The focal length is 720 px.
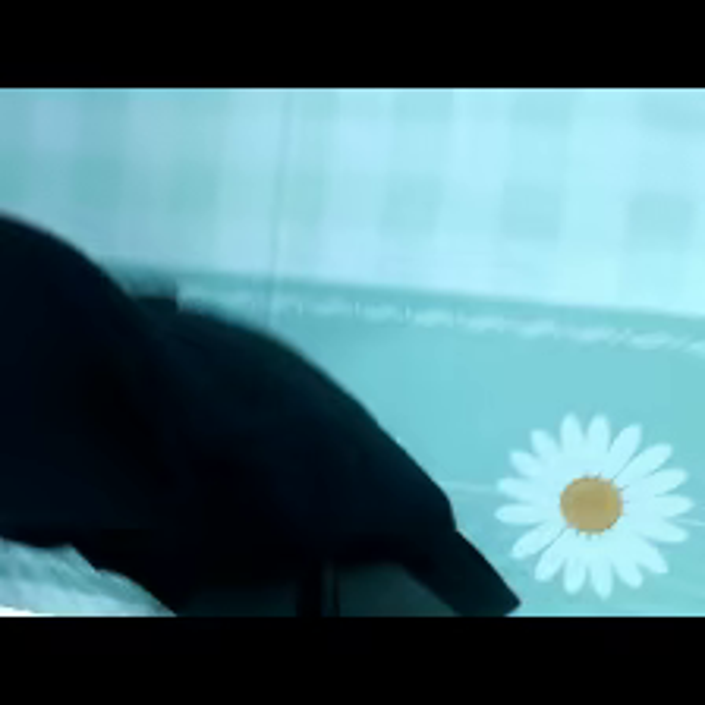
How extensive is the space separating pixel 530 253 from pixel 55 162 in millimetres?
360

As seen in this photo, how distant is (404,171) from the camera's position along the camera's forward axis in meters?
0.504

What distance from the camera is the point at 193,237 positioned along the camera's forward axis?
0.535m

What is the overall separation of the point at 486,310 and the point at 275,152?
0.189m

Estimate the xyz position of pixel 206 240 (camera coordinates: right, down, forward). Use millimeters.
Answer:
(-74, -112, 534)

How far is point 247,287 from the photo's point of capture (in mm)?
529

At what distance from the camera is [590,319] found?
18.96 inches

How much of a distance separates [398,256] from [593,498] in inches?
8.40

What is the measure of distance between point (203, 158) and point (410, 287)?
0.181 metres

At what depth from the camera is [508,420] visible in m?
0.498

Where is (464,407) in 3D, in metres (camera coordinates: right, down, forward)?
(0.110, 0.011, 0.503)

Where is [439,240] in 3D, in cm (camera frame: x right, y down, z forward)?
(9.2, -10.5, 50.1)

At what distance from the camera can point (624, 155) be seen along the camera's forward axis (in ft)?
1.568

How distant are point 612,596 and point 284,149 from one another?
0.388 metres

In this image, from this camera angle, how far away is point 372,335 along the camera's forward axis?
0.515 meters

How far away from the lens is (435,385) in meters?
0.507

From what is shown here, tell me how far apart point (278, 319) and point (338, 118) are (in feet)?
0.488

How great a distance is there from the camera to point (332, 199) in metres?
0.515
